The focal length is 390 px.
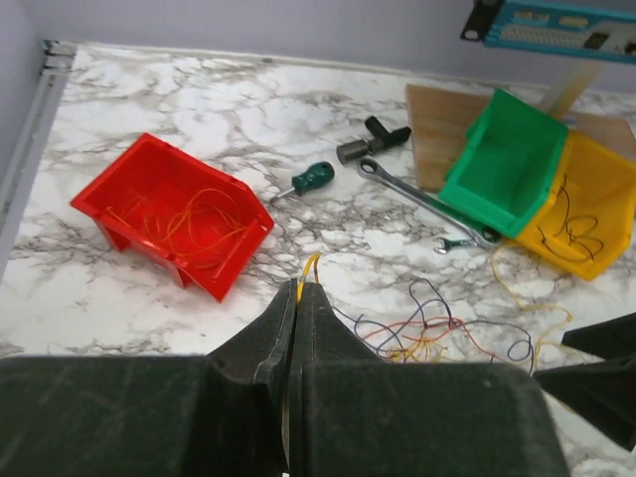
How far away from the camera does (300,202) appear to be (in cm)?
53.7

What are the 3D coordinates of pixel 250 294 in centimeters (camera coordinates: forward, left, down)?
(46.4, 8.3, 6.1)

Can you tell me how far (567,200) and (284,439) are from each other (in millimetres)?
671

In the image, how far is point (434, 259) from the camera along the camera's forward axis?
0.530 m

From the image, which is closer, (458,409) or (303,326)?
(458,409)

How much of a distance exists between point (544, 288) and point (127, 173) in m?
0.560

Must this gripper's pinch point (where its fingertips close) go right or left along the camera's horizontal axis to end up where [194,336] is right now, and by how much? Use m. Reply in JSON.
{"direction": "left", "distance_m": 0.134}

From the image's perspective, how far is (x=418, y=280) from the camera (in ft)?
1.675

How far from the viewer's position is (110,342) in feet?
1.356

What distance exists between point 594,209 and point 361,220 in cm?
36.1

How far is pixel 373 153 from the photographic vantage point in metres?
0.590

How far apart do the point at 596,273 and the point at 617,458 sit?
0.222 meters

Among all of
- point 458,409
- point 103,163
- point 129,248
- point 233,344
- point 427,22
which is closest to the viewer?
point 458,409

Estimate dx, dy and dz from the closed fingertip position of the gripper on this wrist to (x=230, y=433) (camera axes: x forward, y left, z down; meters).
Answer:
(-0.105, 0.004, 0.003)

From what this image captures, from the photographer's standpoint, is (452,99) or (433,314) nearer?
(433,314)

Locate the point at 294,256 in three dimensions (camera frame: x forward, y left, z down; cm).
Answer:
(49.7, 3.3, 1.7)

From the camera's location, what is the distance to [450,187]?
0.525 m

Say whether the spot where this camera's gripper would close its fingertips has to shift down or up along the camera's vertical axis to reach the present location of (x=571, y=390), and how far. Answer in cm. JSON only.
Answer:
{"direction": "down", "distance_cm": 10.3}

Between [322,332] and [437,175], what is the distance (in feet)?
1.770

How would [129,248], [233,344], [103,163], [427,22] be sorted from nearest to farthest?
[233,344] → [129,248] → [103,163] → [427,22]

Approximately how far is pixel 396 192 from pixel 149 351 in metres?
0.385

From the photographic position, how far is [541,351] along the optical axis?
49.4 cm

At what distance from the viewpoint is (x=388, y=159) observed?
60.1 centimetres

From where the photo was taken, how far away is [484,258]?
545 mm

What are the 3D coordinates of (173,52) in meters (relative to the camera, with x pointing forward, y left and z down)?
(0.634, 0.242, -0.314)

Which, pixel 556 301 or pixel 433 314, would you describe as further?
pixel 556 301

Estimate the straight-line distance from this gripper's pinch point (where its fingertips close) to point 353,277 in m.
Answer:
0.353
